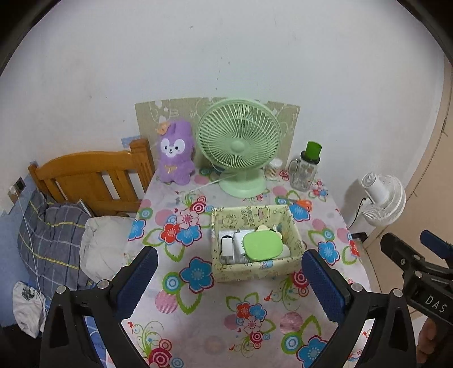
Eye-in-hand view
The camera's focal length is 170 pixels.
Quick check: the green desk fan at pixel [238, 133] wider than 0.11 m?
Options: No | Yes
Yes
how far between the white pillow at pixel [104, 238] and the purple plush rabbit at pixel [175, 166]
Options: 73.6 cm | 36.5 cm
36.5 cm
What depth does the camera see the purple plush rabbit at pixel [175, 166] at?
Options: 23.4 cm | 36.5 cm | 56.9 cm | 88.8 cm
56.9 cm
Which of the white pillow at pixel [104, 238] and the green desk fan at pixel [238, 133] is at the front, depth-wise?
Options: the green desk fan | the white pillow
the green desk fan
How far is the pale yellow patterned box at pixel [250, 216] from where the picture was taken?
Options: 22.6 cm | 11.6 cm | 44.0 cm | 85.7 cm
44.0 cm
